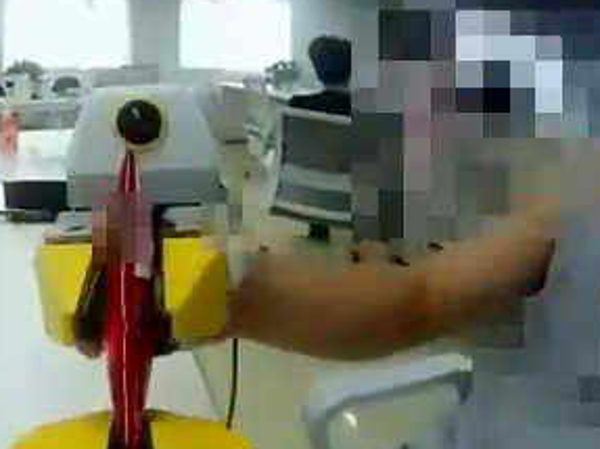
(1) From the camera, how far is the red coffee pouch at (128, 278)?
[A] 0.067 meters
[B] 0.103 meters
Solution: B
(2) Give the depth of the spot at (61, 109) relative to the camera.
[A] 4.616 meters
[B] 0.927 meters
[C] 1.583 meters
[D] 2.704 meters
Solution: D
(3) How distant is the spot at (51, 289) from the red coffee pouch at (128, 278)?
[A] 0.048 meters
[B] 0.105 meters
[C] 0.022 meters
[D] 0.010 meters
Solution: C
(4) Estimate the true distance between the spot at (11, 147) and the spot at (9, 343).
[A] 1.016 meters
[B] 2.029 meters
Solution: A
(5) how far is it the spot at (414, 316) to the spot at (218, 38)
[A] 3.085 meters
[B] 4.795 meters
Solution: B
